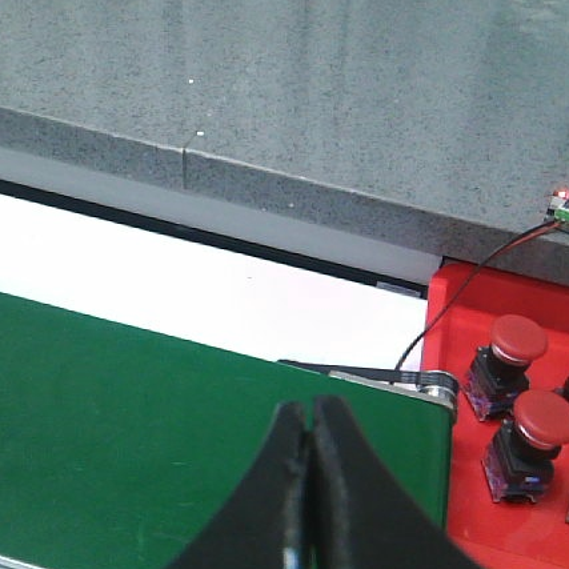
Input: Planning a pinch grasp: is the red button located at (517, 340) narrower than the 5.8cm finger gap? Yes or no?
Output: Yes
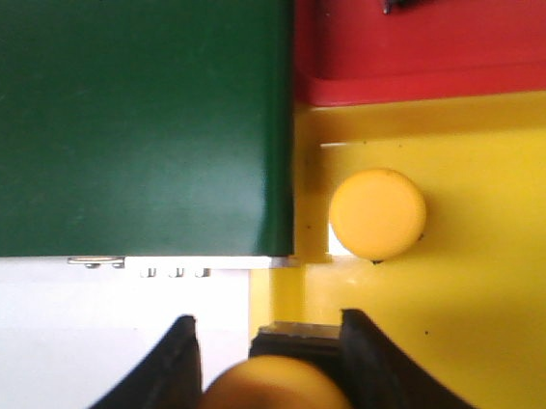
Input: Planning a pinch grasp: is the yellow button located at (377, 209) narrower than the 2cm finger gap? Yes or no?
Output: No
